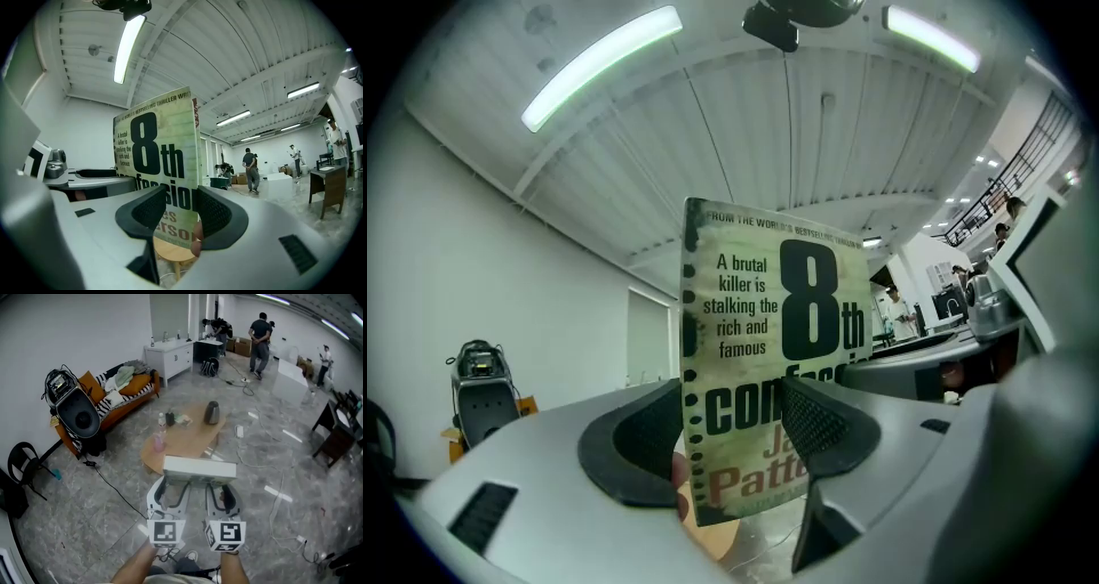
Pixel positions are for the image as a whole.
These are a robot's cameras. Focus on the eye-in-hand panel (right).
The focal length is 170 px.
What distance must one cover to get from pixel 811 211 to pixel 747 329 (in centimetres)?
246.3

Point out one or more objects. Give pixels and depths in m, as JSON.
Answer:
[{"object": "book", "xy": [769, 376], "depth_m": 0.096}]

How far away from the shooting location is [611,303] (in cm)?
233.5

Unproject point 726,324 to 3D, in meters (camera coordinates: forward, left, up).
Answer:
(0.094, 0.003, -0.016)

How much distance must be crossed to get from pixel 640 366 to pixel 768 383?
10.640 feet

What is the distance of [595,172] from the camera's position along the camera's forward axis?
1.195 metres

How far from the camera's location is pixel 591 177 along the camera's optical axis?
3.992 feet

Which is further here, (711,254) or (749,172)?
(749,172)

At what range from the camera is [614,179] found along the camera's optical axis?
1.340 m

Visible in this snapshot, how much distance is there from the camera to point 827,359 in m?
0.107

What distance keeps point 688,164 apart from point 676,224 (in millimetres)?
870

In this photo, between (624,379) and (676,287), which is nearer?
(624,379)

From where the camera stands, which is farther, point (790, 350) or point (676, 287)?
point (676, 287)

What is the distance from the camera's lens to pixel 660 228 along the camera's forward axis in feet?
7.065

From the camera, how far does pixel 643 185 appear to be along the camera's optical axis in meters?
1.498

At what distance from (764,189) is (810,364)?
84.40 inches

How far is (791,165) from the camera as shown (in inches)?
60.01

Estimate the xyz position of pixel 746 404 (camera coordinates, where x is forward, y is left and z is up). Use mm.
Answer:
(91, -8, -65)
